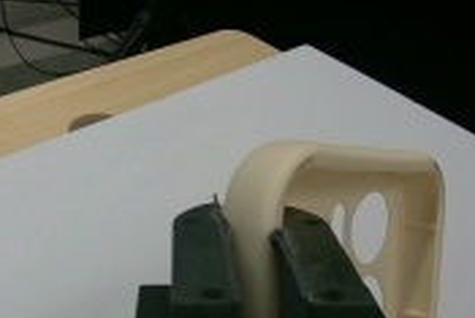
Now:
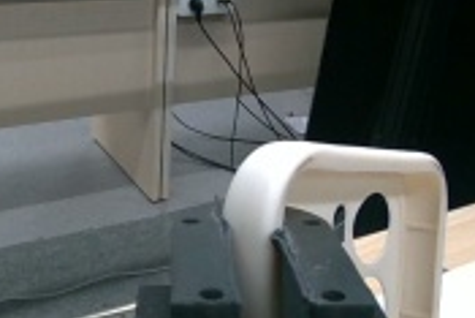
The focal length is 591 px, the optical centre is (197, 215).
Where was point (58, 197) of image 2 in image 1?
out of view
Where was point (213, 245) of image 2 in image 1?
on the gripper
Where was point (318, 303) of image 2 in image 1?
on the gripper
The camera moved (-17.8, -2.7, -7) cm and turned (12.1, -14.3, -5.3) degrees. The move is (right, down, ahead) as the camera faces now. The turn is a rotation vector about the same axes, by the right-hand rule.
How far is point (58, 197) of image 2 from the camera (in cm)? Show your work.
In image 1: out of view, so can't triangulate
Estimated depth ≈ 191.6 cm
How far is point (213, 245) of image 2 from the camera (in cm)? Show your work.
In image 1: it moves with the camera, so can't triangulate
Estimated depth ≈ 9.5 cm
